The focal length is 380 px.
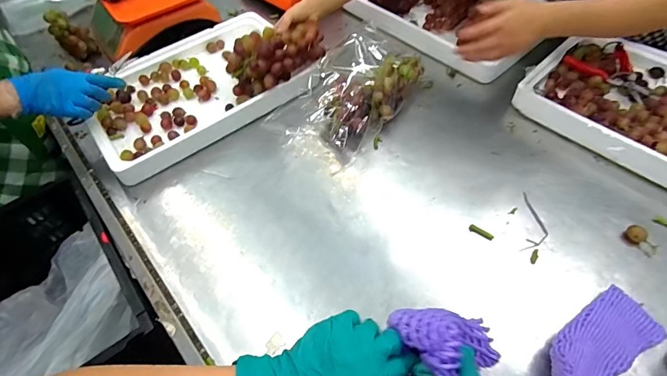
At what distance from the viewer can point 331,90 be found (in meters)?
0.741

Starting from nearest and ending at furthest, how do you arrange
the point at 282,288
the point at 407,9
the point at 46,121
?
the point at 282,288 < the point at 46,121 < the point at 407,9

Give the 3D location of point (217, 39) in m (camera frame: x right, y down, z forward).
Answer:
(-0.300, -0.384, 0.983)

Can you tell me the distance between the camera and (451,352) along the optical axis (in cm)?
30.7

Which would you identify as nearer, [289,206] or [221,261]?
[221,261]

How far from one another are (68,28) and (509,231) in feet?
3.882

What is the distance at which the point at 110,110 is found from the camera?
83.7 cm

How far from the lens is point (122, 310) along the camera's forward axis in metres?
0.664

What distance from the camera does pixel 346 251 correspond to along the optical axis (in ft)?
2.088

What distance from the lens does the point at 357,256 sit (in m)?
0.630

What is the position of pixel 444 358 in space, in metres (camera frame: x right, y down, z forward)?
(0.088, 0.136, 0.306)

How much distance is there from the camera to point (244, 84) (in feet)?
2.666

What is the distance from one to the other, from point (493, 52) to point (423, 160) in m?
0.226

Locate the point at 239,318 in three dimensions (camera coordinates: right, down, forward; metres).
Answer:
(-0.146, 0.201, 0.584)

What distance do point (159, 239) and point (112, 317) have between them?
16.0 centimetres

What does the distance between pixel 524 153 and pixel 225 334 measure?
2.096ft

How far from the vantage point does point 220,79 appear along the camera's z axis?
93.0cm

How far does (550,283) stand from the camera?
0.603 metres

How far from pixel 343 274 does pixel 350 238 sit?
6.6 centimetres

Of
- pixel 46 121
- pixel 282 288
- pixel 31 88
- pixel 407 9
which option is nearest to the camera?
pixel 282 288

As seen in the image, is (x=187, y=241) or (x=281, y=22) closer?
(x=187, y=241)

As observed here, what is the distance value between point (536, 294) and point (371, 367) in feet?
1.297

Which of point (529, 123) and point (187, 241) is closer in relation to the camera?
point (187, 241)
